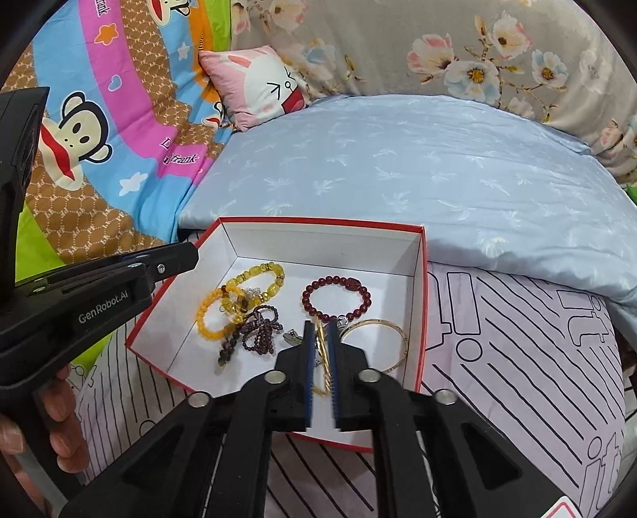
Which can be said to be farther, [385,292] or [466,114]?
[466,114]

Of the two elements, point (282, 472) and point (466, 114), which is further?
point (466, 114)

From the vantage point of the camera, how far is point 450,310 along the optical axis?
0.700ft

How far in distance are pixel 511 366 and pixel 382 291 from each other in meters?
0.15

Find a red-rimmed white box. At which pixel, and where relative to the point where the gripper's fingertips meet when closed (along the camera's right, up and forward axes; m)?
(327,247), offset (0.006, 0.058, 0.128)

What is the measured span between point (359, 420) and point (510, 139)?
0.77 meters

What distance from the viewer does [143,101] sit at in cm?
36.6

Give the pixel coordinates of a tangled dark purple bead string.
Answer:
(255,331)

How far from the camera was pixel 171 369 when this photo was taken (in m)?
0.21

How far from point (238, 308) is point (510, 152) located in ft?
2.06

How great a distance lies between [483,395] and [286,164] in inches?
17.21

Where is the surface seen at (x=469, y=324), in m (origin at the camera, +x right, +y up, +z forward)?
(0.142, -0.053, 0.198)

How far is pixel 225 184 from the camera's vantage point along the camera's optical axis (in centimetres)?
39.9

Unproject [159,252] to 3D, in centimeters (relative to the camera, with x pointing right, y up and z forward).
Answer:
(-9.2, 0.9, 12.0)

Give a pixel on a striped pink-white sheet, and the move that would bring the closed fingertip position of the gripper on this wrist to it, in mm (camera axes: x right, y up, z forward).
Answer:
(518,339), offset (189, -32, 44)

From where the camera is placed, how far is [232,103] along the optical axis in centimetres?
63.4

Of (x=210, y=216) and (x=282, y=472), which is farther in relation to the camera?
(x=210, y=216)

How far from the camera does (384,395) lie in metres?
0.07

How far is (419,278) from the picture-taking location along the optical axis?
0.662ft

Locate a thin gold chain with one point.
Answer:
(323,359)

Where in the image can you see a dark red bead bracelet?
[337, 297]

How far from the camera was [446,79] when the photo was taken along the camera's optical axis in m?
0.62
